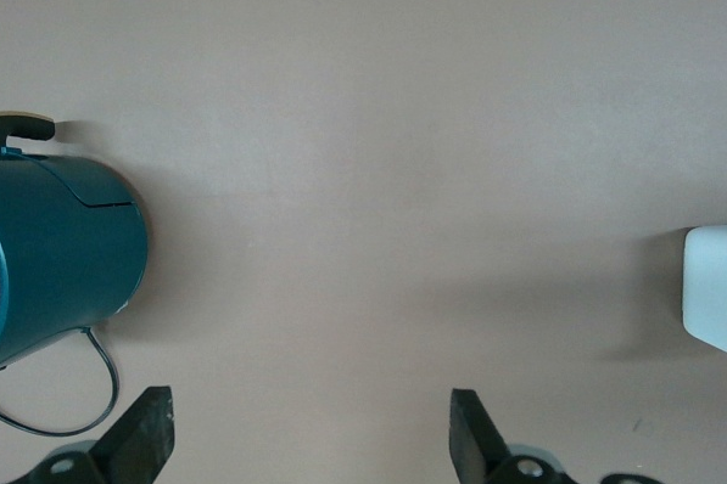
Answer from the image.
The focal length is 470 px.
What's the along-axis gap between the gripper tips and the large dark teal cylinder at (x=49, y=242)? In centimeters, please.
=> 28.3 centimeters
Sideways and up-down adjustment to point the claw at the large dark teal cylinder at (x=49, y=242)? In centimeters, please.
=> 26.6 centimeters to the left, 3.6 centimeters up
